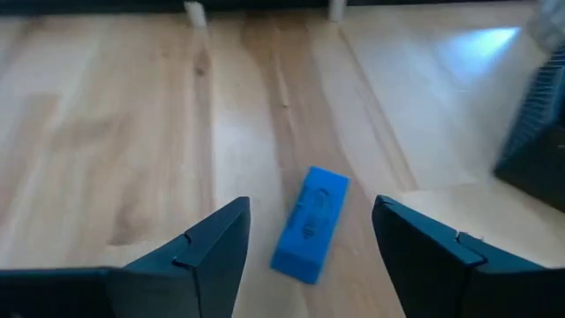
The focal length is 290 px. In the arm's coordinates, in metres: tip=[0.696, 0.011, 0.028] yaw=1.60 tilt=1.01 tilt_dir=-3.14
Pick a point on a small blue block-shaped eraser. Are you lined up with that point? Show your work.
Small blue block-shaped eraser: pixel (310, 223)
Spot straight below the gripper: (312, 226)
Offset right in the picture ≈ -0.001 m
Offset up in the picture ≈ 0.001 m
Picture right, in the arm's axes = (cos(yaw), sin(yaw)) = (cos(1.60), sin(1.60)) = (-0.029, 1.000)
Picture up, in the arm's axes = (-sin(yaw), cos(yaw)) = (-1.000, -0.029)
Move = offset right × picture right + offset up × picture up = -0.001 × (-0.029, 1.000) + 0.001 × (-1.000, -0.029) = (-0.001, -0.001) m
Target = tip + move = (0.696, 0.011) + (-0.001, -0.001) = (0.695, 0.010) m
Length of the move = √((-0.001)² + (-0.001)²) = 0.001 m
Lined up (within 0.02 m)? 0.001 < 0.02, so yes
